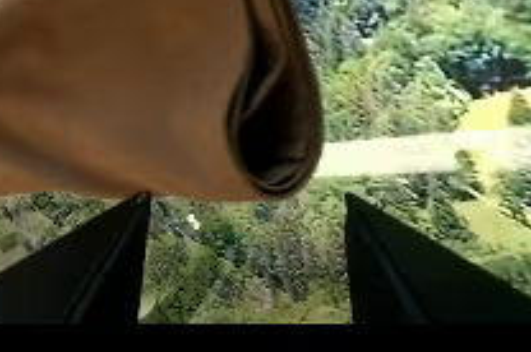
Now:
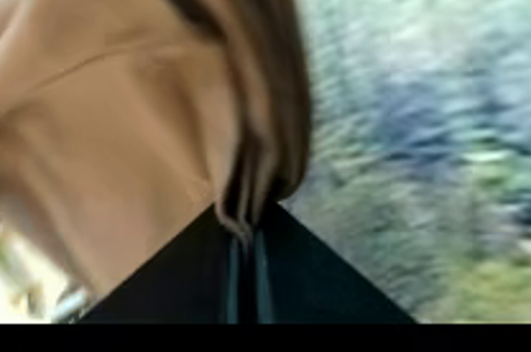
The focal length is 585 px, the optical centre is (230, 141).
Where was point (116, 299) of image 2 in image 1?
on the gripper
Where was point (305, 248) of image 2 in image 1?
on the gripper
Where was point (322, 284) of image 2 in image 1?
on the gripper
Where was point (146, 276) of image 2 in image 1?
on the gripper
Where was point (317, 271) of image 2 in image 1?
on the gripper
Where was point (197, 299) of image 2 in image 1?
on the gripper
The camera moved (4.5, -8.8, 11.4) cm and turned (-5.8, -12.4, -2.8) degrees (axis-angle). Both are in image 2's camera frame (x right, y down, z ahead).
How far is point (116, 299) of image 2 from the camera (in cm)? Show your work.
In image 1: it moves with the camera, so can't triangulate
Depth ≈ 10.3 cm
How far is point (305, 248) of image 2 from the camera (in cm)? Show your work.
In image 1: it moves with the camera, so can't triangulate
Depth ≈ 12.6 cm
